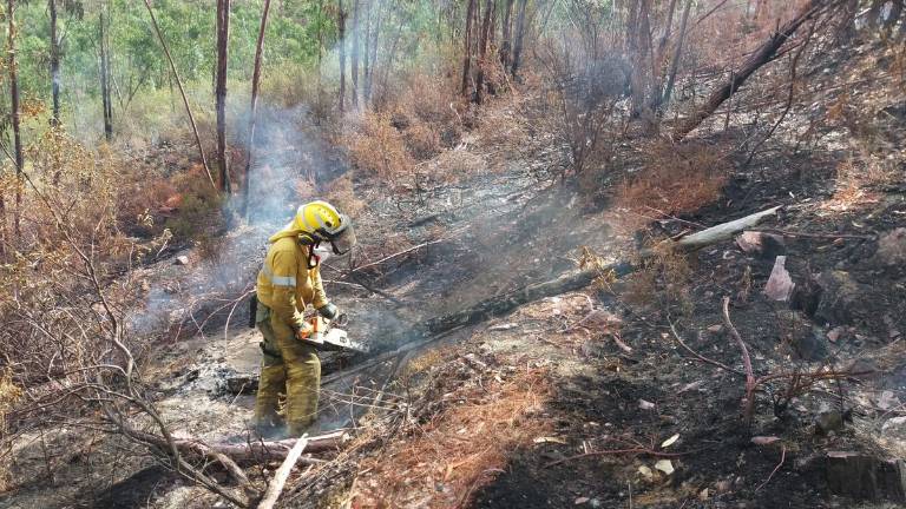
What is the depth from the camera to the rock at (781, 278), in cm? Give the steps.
Edges: (786, 256), (769, 299)
Real span across the line of sight ≈ 34.9 cm
Span in pixels = √((786 - 769)² + (299 - 256)²) = 46 px
Focal length ≈ 640 px
Distance = focal length × real span / span in pixels = 640 × 34.9 / 46 = 485.6 cm
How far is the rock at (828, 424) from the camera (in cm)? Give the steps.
Edges: (815, 422), (844, 422)
Real span across the line of sight ≈ 14.2 cm
Span in pixels = 844 - 815 = 29 px
Distance = focal length × real span / span in pixels = 640 × 14.2 / 29 = 313.4 cm
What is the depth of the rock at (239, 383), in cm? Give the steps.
Edges: (224, 385), (258, 384)
Real span across the line of sight ≈ 29.0 cm
Span in pixels = √((258 - 224)² + (385 - 384)²) = 34 px
Distance = focal length × real span / span in pixels = 640 × 29.0 / 34 = 545.9 cm
